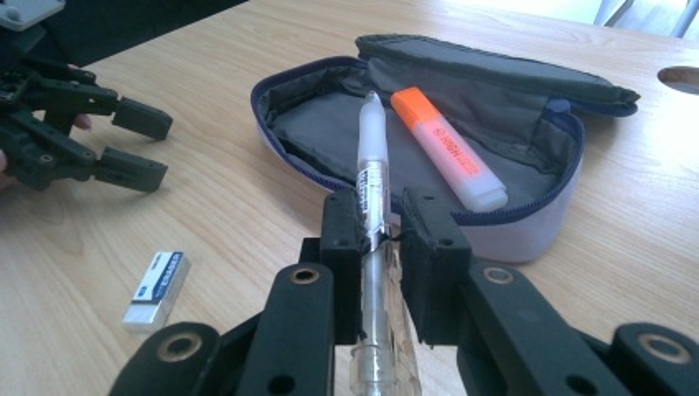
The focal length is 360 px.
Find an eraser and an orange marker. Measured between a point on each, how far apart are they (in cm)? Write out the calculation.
Eraser: at (149, 309), depth ≈ 18.2 cm
Orange marker: at (472, 179), depth ≈ 21.1 cm
Difference in the image plane ≈ 18.7 cm
Depth difference = 21.1 - 18.2 = 2.9 cm
Straight-line distance = √(difference in the image plane² + depth difference²) = √(18.7² + 2.9²) = 18.9 cm
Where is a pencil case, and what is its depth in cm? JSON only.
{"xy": [508, 99], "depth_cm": 24.7}
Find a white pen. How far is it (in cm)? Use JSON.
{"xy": [371, 352], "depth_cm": 7.8}
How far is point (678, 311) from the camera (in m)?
0.168
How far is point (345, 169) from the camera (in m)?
0.243
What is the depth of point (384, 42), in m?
0.343
